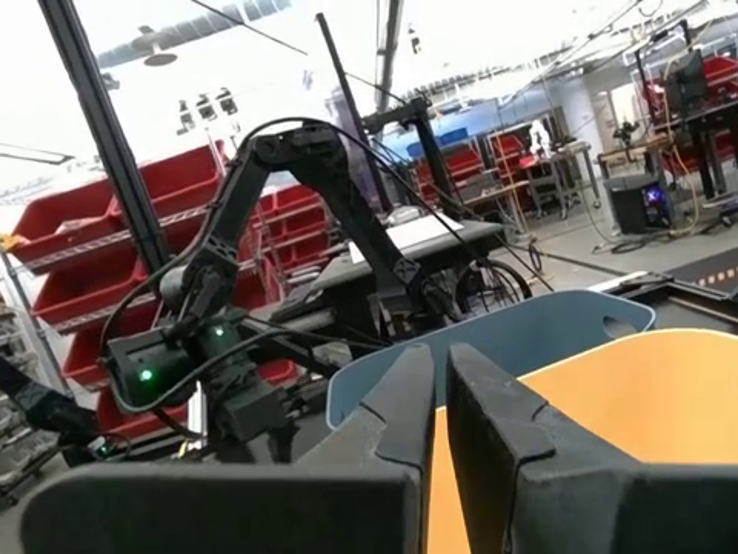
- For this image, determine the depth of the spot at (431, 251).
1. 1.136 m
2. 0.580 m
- 1. 1.136 m
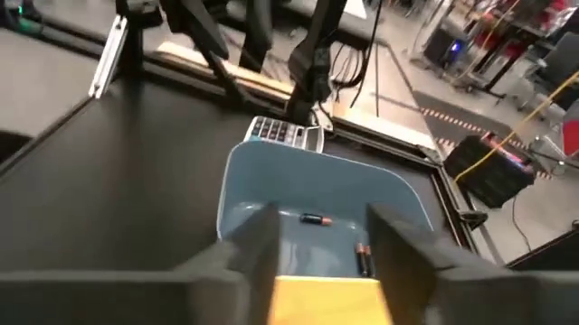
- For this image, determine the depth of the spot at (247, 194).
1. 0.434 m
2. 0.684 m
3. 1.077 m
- 1. 0.434 m
